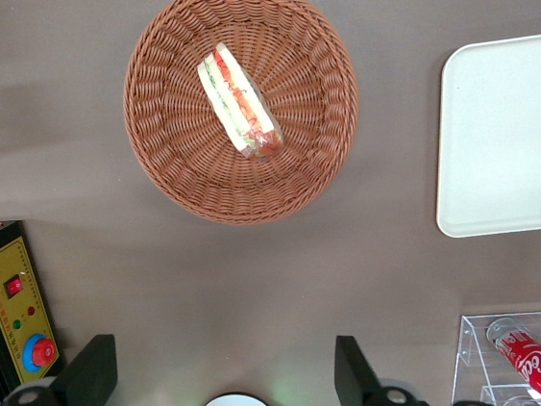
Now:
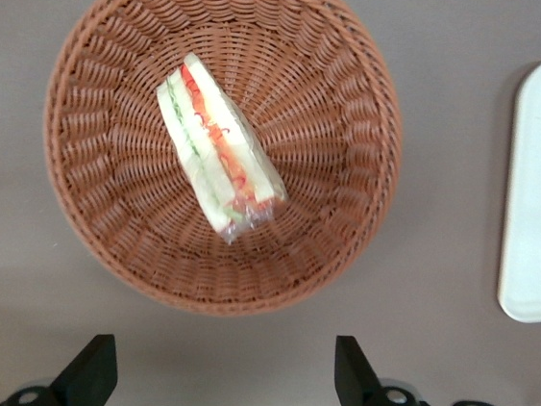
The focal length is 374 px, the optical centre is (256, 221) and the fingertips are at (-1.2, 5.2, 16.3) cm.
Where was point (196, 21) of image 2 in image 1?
[223, 21]
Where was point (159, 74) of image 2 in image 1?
[197, 57]
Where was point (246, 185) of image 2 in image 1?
[257, 122]
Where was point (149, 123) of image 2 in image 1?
[190, 90]
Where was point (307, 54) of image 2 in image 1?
[297, 43]
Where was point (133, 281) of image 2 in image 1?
[177, 199]
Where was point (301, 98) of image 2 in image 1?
[293, 73]
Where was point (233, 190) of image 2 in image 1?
[249, 125]
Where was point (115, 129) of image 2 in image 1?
[167, 95]
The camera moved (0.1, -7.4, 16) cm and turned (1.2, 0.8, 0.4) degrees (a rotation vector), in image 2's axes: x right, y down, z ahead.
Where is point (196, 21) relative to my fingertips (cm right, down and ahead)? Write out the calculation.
In image 1: (223, 21)
Lens distortion: small
With the camera's turn undone = (223, 21) rotated by (-1.2, -0.8, -0.4) degrees = (217, 31)
Disparity in x = 217 - 196 = 21 px
Pixels from centre = 217 - 256 = -39 px
Depth = (focal length × move right - pixels from centre × move ahead) / disparity = (374 × 0.1 - (-39) × 16) / 21 = (37.4 - (-624)) / 21 = 661.4 / 21 = 31.5 cm
Right of the camera ≈ -5.1 cm
Down from the camera ≈ -17.0 cm
From the fingertips = (right, down, depth) - fingertips = (-5.1, -17.0, 31.5) - (-1.2, 5.2, 16.3) = (-3.9, -22.2, 15.2) cm
Between the fingers? no
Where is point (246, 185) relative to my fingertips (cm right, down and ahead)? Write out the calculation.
In image 1: (257, 122)
Lens distortion: small
With the camera's turn undone = (257, 122) rotated by (-1.2, -0.8, -0.4) degrees = (251, 130)
Disparity in y = 130 - 185 = -55 px
Pixels from centre = 130 - 221 = -91 px
Depth = (focal length × move down - pixels from centre × move ahead) / disparity = (374 × (-7.4) - (-91) × 16) / (-55) = (-2767.6 - (-1456)) / (-55) = -1311.6 / (-55) = 23.8 cm
Right of the camera = (x - centre x) × depth / focal length = (246 - 256) × 23.8 / 374 = -0.6 cm
Down from the camera = (y - centre y) × depth / focal length = (185 - 221) × 23.8 / 374 = -2.3 cm
From the fingertips = (right, down, depth) - fingertips = (-0.6, -2.3, 23.8) - (-1.2, 5.2, 16.3) = (0.6, -7.5, 7.5) cm
Between the fingers? no
